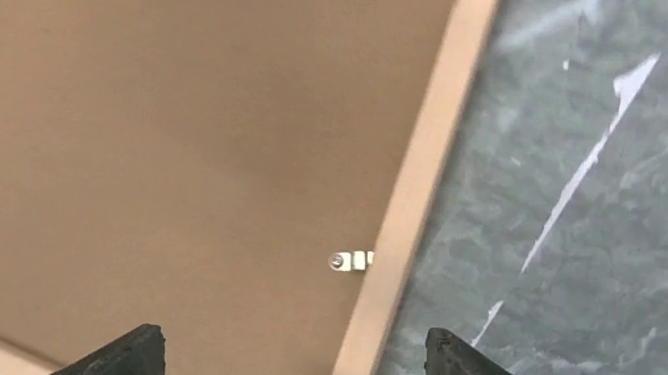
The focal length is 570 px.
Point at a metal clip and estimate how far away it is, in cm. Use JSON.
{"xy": [344, 262], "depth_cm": 24.8}
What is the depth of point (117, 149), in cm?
28.4
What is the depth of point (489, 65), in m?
0.24
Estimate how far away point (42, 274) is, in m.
0.29
